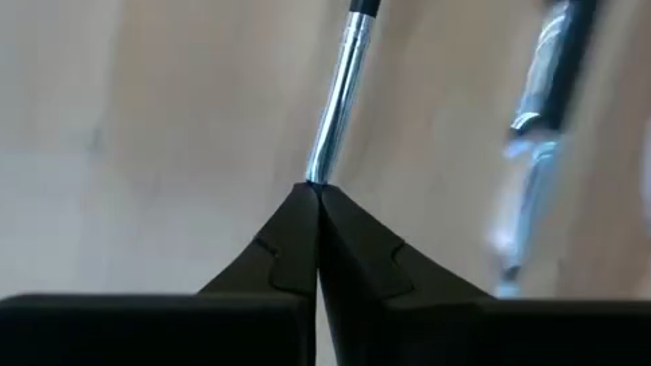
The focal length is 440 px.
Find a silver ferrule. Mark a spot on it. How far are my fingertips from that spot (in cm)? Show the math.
Where the fingertips would meet: pixel (316, 213), depth ≈ 11.0 cm
Silver ferrule: pixel (559, 19), depth ≈ 11.4 cm
Forward = object depth − fingertip depth = 11.4 − 11.0 = 0.4 cm
Right of the fingertips ≈ 6.5 cm
Down from the fingertips ≈ -5.0 cm
Total distance = √(forward² + right² + down²) = √(0.4² + 6.5² + (-5.0)²) = 8.2 cm
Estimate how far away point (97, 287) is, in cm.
11.5
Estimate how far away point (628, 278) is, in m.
0.14
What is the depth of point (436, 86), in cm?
11.5
